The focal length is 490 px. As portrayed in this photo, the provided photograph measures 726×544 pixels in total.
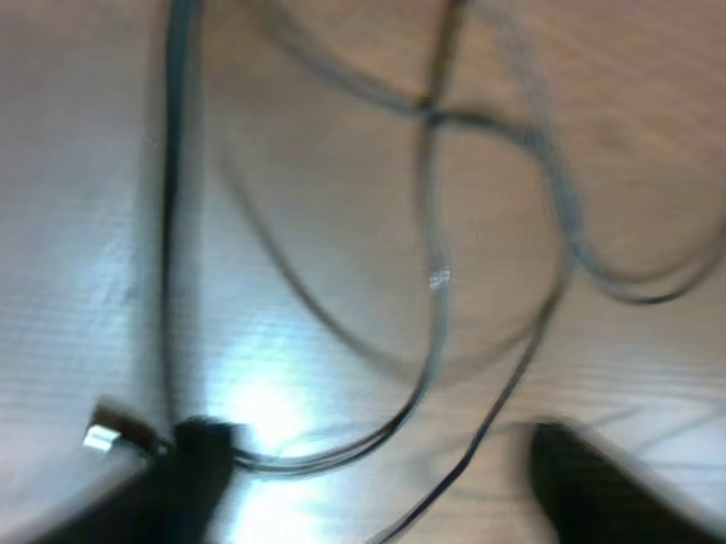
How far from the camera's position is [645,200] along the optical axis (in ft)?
0.96

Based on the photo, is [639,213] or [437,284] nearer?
[437,284]

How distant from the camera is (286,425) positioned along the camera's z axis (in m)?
0.28

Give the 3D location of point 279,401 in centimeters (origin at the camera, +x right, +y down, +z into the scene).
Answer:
(-4.5, 7.1, 27.0)

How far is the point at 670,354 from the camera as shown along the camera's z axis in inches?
13.80

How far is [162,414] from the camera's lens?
25.3 centimetres

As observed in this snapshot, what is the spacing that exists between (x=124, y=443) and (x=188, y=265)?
101 mm

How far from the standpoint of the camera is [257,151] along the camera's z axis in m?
0.22

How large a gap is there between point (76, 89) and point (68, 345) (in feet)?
0.37

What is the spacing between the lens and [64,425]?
24.1 centimetres

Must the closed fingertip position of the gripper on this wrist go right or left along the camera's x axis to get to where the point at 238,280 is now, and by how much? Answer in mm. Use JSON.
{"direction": "left", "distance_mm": 63}

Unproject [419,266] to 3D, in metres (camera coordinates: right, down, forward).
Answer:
(0.031, -0.003, 0.266)

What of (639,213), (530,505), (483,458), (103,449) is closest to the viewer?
(103,449)

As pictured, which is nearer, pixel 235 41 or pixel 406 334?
pixel 235 41

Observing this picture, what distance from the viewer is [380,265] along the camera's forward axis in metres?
0.26

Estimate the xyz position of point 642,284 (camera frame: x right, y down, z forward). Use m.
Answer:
(0.186, 0.009, 0.318)

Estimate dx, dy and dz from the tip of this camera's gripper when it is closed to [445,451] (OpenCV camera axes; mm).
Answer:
(51, 83, 223)

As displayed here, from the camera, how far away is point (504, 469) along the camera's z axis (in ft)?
1.12

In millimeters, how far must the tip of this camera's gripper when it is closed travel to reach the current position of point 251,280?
160

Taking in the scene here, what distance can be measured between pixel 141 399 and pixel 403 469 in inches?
6.43

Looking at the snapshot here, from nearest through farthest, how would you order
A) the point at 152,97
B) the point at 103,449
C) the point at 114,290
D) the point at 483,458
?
the point at 152,97 → the point at 114,290 → the point at 103,449 → the point at 483,458

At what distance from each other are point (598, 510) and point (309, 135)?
0.19 m

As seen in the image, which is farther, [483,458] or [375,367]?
[483,458]

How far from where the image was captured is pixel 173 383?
0.25 meters

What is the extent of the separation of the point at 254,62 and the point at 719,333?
1.229ft

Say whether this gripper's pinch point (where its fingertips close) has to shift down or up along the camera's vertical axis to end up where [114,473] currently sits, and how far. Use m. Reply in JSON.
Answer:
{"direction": "down", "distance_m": 0.071}

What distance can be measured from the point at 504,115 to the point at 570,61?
0.05 meters
